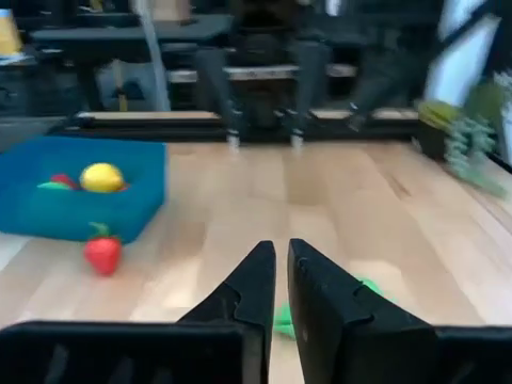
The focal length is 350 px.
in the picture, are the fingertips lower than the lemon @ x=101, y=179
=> yes
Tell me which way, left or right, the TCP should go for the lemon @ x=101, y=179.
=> left
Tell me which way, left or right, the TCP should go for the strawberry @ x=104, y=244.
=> left
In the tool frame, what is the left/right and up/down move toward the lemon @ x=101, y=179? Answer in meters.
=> 0.186 m left and 0.065 m down
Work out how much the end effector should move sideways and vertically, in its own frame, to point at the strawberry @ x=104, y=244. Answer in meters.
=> 0.143 m left and 0.093 m down
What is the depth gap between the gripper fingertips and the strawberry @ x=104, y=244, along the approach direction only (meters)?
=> 0.180 m
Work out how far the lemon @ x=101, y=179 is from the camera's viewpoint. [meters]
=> 0.405 m
